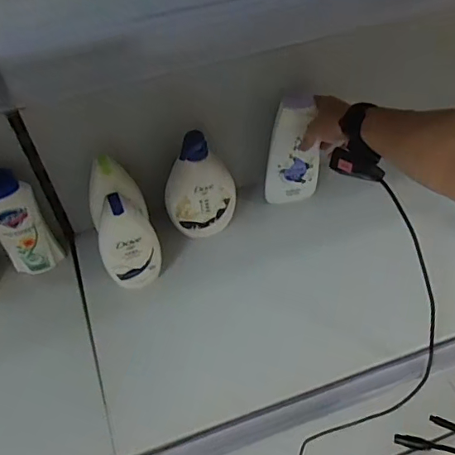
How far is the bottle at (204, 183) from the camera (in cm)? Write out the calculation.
Opposite edges: (199, 130), (199, 237)
Physical size ~ 16.7 cm
Size in the image = 237 - 130 = 107 px
Focal length ~ 490 px
Distance from the camera = focal length * physical size / size in the image = 490 * 16.7 / 107 = 76.5 cm
